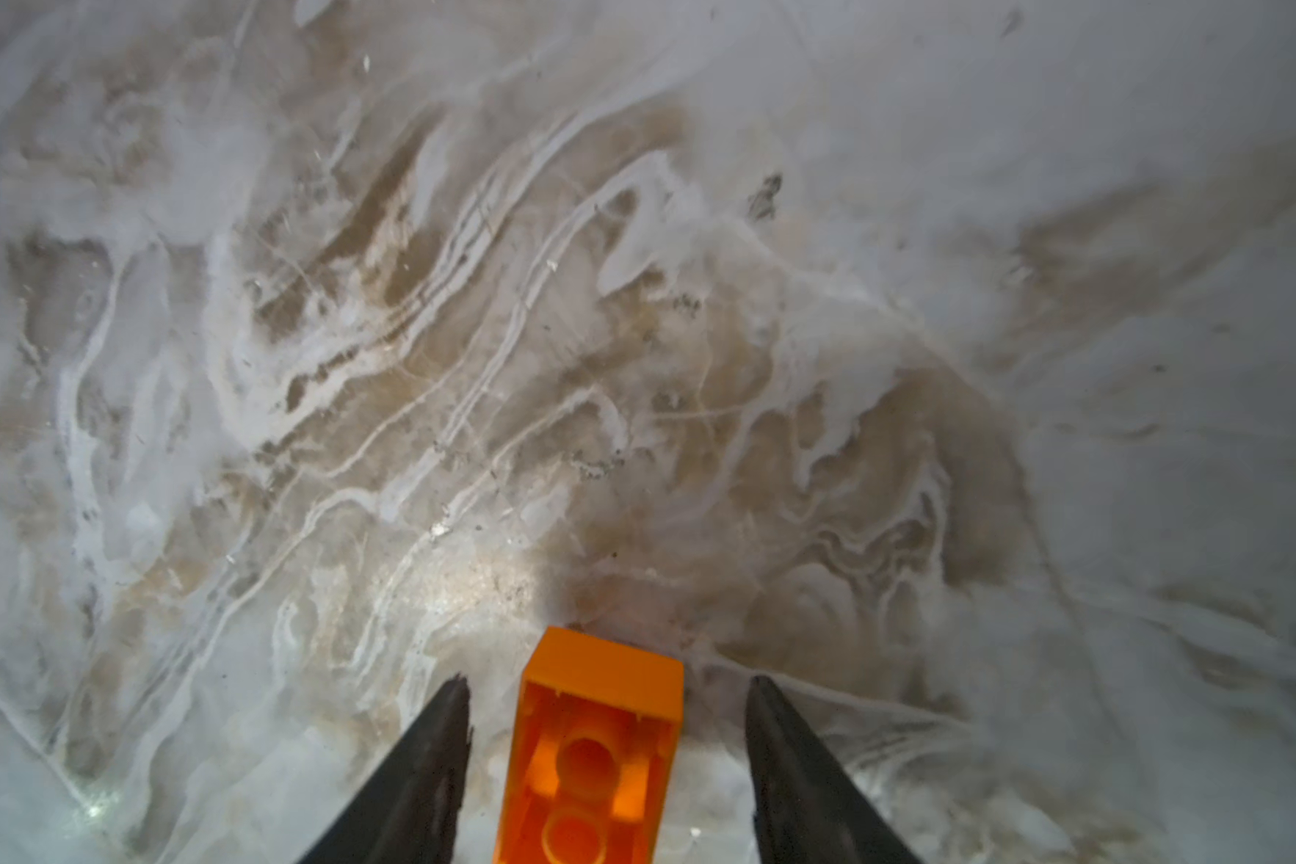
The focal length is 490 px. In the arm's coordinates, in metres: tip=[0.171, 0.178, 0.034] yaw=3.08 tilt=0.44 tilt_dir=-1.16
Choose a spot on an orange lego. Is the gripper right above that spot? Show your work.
Orange lego: at (597, 730)
Spot straight below the gripper: (604, 701)
Gap right in the image ≈ -0.001 m
Gap up in the image ≈ -0.005 m
Image right, in the arm's axes = (cos(yaw), sin(yaw)) = (cos(3.08), sin(3.08)) = (-0.998, 0.062)
Image up, in the arm's axes = (-sin(yaw), cos(yaw)) = (-0.062, -0.998)
Move = gap right × image right + gap up × image up = -0.001 × (-0.998, 0.062) + (-0.005) × (-0.062, -0.998) = (0.001, 0.005) m
Goal = tip + move = (0.171, 0.178) + (0.001, 0.005) = (0.172, 0.183) m
Length of the move = √(0.001² + 0.005²) = 0.005 m
Lined up (within 0.02 m)? 0.005 < 0.02, so yes
